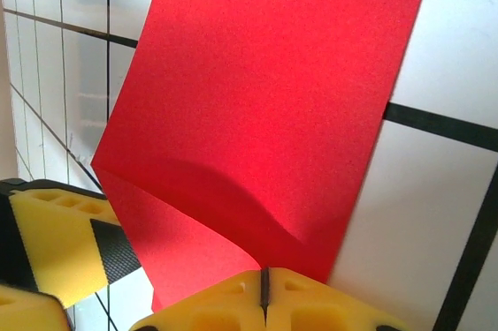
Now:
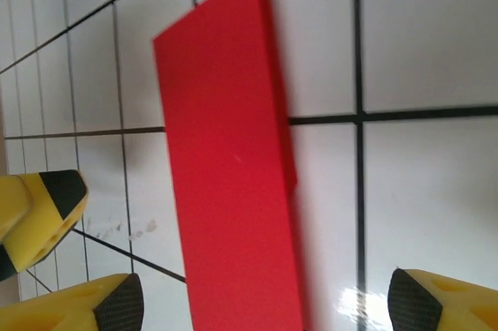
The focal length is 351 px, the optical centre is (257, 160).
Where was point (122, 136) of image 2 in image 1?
[108, 44]
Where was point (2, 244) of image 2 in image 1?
out of view
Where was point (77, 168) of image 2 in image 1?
[62, 69]
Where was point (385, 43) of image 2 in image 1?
out of view
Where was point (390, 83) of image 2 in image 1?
out of view
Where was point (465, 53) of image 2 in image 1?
out of view
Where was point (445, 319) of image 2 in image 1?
on the gripper
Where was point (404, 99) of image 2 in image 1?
out of view
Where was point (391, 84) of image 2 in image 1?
out of view
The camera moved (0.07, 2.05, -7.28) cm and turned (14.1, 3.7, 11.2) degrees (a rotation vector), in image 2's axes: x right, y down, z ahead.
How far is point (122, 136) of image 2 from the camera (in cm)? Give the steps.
In image 1: (108, 44)
Lens distortion: small
Corrected for the turn = (108, 44) rotated by (-14.1, -3.7, -11.2) degrees = (76, 164)
Shift in x = 76 − 122 = -46 px
Pixels from centre = 76 − 257 = -181 px
Depth = (focal length × move right − pixels from centre × move ahead) / shift = (351 × 0.07 − (-181) × (-7.28)) / (-46) = (24.57 − 1317.68) / (-46) = -1293.11 / (-46) = 28.1 cm
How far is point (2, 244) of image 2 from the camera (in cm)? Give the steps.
In image 1: out of view, so can't triangulate
Depth ≈ 19.0 cm
